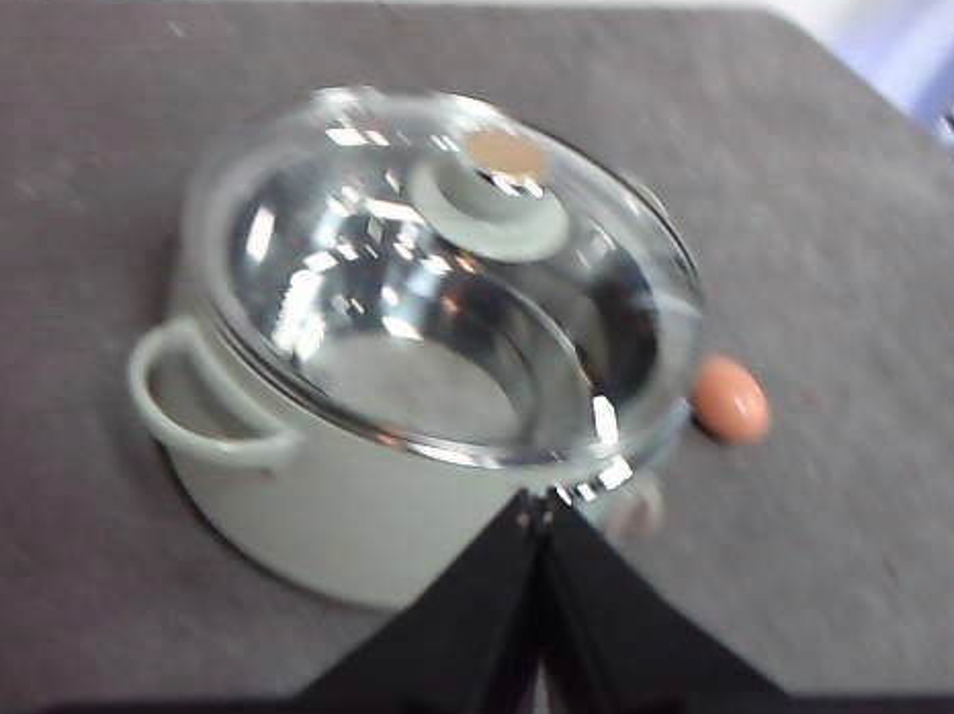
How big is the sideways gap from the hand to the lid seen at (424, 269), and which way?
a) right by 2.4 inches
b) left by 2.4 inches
b
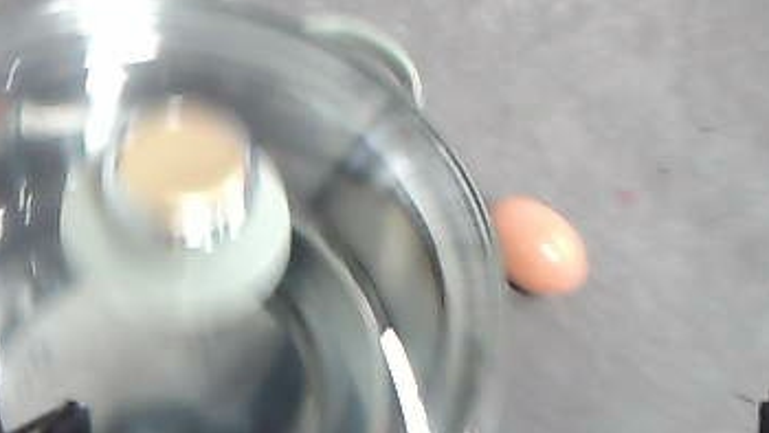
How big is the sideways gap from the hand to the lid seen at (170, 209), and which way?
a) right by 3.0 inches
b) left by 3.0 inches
b
